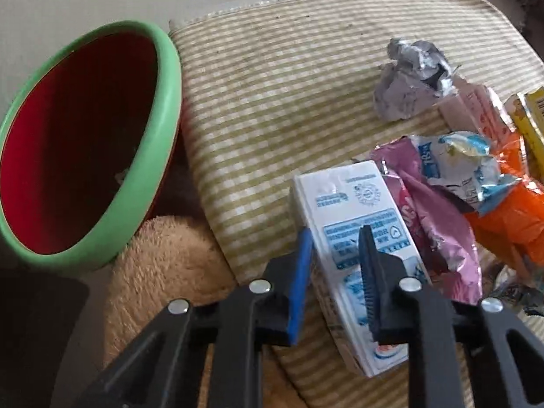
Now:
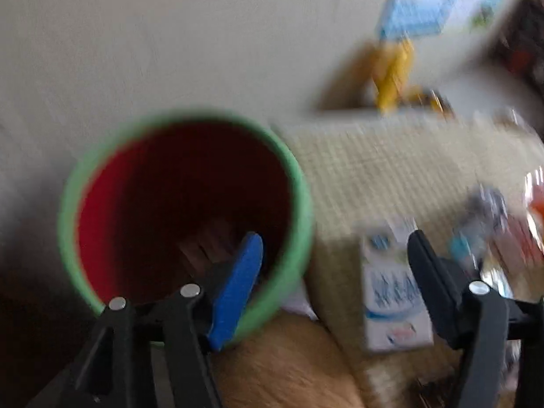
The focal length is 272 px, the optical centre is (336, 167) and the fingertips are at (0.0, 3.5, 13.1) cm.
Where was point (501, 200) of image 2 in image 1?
[441, 57]
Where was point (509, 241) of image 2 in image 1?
[458, 109]
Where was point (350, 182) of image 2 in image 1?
[242, 54]
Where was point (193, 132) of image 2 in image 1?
[91, 49]
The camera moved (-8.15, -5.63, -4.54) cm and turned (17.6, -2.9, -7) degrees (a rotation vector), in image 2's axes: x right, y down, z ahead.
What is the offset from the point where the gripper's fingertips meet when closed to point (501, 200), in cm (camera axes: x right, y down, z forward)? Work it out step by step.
Match in image 1: (441, 57)
Lens distortion: too large to triangulate
Depth by eye ≈ 27.0 cm
Right of the camera ≈ 19.0 cm
Down from the camera ≈ 3.9 cm
Offset = (right, down, depth) - fingertips = (19.0, 3.9, 27.0) - (0.0, 3.5, 13.1) = (19.0, 0.4, 13.9) cm
Between the fingers? no
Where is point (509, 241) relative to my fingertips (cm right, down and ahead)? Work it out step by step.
Match in image 1: (458, 109)
Lens distortion: too large to triangulate
Depth by eye ≈ 27.4 cm
Right of the camera ≈ 21.1 cm
Down from the camera ≈ 9.1 cm
Offset = (right, down, depth) - fingertips = (21.1, 9.1, 27.4) - (0.0, 3.5, 13.1) = (21.1, 5.6, 14.3) cm
Between the fingers? no
